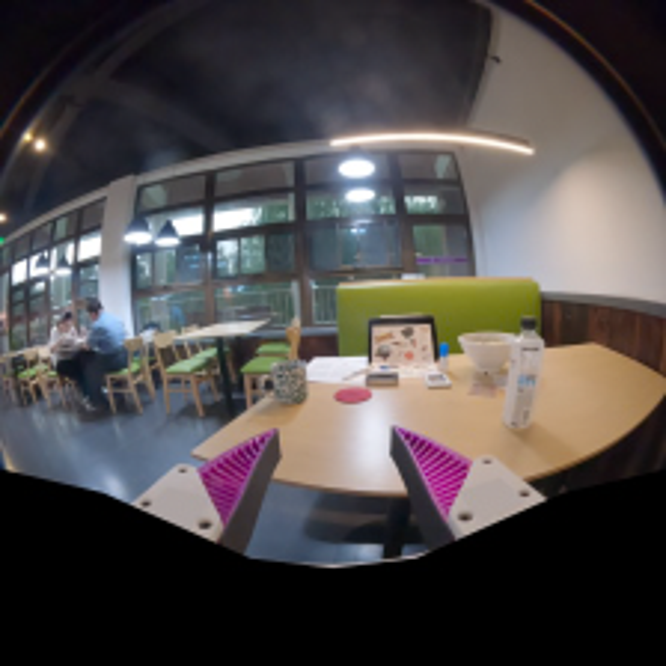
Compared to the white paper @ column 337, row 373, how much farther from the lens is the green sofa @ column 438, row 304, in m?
0.56
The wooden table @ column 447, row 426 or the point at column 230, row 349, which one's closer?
wooden table @ column 447, row 426
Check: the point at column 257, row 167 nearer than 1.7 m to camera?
no
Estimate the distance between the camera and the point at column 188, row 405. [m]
2.31
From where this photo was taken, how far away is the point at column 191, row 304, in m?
3.33
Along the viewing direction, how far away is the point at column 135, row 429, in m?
1.67
